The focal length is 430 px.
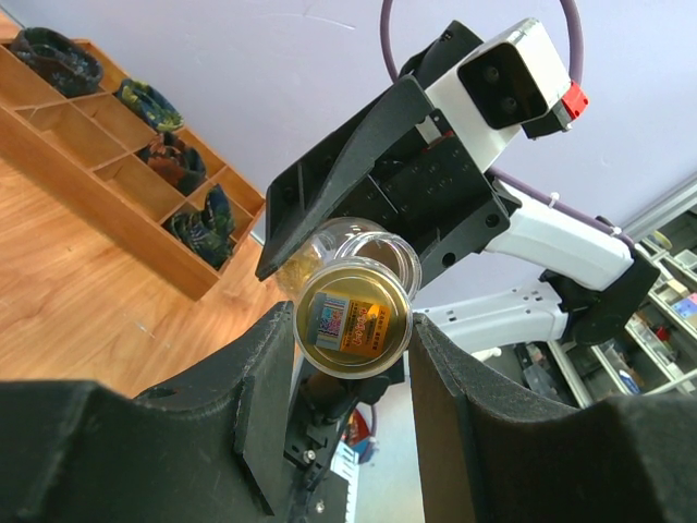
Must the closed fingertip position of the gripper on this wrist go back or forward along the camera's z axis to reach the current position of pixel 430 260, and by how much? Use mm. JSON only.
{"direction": "forward", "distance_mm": 80}

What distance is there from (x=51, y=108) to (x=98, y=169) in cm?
9.3

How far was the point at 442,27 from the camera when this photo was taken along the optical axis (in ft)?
2.04

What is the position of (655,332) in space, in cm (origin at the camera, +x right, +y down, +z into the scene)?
(270.1, 60.8, 378.5)

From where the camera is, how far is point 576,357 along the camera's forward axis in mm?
4009

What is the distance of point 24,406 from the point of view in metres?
0.03

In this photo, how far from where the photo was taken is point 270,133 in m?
0.71

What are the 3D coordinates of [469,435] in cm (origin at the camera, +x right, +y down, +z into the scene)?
(0.9, 1.3, 3.2)

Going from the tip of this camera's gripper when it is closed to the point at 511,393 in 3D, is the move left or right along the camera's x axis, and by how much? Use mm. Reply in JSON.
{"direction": "right", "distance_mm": 29}

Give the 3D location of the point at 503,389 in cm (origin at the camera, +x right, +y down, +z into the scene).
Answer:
(2.8, 2.3, 7.9)

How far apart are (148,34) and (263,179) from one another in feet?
0.92

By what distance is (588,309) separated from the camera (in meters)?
0.47

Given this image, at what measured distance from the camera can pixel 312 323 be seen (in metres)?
0.14

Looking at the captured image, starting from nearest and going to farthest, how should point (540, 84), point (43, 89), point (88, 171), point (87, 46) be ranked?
point (540, 84), point (88, 171), point (43, 89), point (87, 46)

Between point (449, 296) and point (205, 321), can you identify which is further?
point (449, 296)

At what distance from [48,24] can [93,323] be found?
1.880 feet

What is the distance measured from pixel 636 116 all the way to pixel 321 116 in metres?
0.49

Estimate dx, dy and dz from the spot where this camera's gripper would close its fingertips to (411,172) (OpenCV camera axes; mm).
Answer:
(32, -70, 87)

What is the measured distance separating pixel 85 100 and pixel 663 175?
84.8 centimetres

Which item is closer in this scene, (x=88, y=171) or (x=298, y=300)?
(x=298, y=300)

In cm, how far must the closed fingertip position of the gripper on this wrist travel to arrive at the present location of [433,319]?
34.7

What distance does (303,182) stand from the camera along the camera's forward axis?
221 millimetres

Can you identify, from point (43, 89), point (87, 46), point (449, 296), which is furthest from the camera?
point (449, 296)

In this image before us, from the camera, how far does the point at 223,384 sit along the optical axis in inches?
2.98

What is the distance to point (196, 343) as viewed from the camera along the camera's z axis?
1.530 feet

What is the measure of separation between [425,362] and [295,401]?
0.140ft
